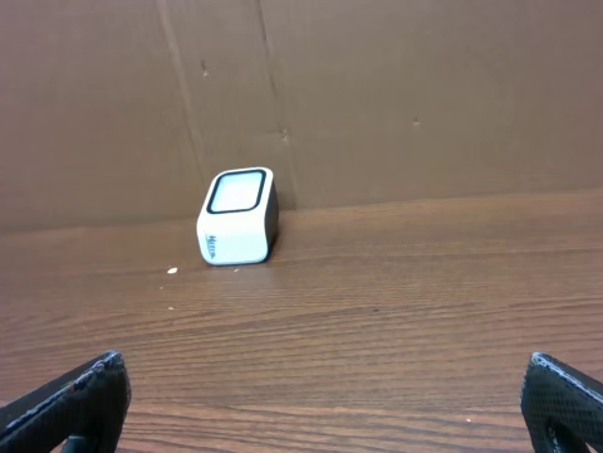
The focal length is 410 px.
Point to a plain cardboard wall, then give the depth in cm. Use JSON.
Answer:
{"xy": [427, 88], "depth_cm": 54.0}

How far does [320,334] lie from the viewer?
381 mm

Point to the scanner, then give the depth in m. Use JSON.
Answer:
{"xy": [236, 218], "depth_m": 0.507}

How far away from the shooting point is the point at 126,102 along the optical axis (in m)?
0.64

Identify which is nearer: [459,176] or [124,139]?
[459,176]

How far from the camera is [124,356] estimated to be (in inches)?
15.86

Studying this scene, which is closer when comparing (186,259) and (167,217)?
(186,259)

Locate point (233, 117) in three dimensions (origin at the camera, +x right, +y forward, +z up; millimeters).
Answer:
(-101, 615, 163)

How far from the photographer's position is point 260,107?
0.60 metres

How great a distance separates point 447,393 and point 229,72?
1.633 feet

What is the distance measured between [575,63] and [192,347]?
1.838 feet

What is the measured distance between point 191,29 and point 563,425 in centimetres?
62.1

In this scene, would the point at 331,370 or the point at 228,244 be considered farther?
the point at 228,244

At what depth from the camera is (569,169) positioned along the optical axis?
545mm

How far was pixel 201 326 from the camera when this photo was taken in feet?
1.39

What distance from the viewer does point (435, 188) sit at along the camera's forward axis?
596 mm

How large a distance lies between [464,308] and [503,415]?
0.12m

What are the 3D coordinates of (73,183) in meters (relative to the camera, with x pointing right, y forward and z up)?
(-0.395, 0.726, 0.075)

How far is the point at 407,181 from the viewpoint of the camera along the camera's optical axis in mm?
601
